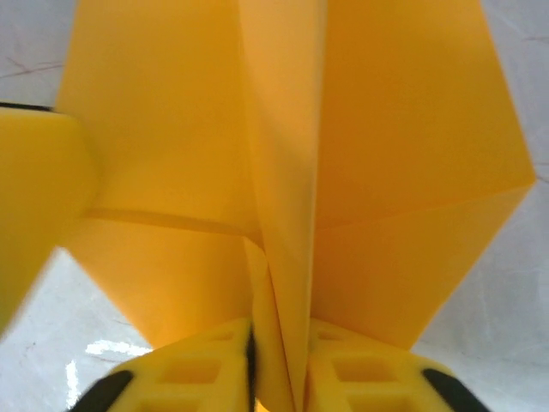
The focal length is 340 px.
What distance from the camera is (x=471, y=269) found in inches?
3.19

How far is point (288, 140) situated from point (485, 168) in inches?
1.78

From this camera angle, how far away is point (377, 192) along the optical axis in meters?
0.083

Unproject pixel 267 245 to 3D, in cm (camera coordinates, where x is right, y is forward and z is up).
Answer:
(-0.1, 9.5, -1.1)

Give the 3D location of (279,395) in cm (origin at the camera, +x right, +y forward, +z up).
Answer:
(0.2, 7.2, -4.1)

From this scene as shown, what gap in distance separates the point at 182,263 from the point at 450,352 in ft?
0.256

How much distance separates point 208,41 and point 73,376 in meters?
0.131

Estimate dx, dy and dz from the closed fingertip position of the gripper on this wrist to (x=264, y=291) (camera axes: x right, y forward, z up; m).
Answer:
(-0.003, 0.001, 0.012)

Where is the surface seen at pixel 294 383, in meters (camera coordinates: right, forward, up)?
(0.005, 0.072, -0.038)

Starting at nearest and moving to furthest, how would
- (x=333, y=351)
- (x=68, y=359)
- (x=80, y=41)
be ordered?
(x=333, y=351) < (x=80, y=41) < (x=68, y=359)

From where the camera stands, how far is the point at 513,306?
0.081 meters

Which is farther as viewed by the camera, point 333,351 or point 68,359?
point 68,359

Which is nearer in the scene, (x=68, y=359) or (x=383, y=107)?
(x=383, y=107)

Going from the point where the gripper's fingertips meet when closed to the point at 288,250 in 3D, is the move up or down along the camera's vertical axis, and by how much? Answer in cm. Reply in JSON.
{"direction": "up", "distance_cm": 2.3}

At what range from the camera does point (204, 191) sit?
9.4 cm

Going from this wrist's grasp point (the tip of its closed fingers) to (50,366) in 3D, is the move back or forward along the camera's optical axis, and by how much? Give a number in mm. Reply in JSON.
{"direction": "forward", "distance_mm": 39}

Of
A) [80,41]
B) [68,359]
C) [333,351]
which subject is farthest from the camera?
[68,359]

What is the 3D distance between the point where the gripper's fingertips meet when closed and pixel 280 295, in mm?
11

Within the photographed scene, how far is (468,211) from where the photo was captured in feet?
0.255

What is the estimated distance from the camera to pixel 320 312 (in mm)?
95

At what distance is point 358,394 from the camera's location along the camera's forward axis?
5.6 centimetres

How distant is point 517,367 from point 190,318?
0.296 ft

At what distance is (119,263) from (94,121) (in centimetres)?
4.3

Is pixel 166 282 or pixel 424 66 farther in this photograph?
pixel 166 282

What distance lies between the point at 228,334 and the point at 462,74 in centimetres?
7.7

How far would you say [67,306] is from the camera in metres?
0.120

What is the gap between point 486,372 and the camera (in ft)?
0.286
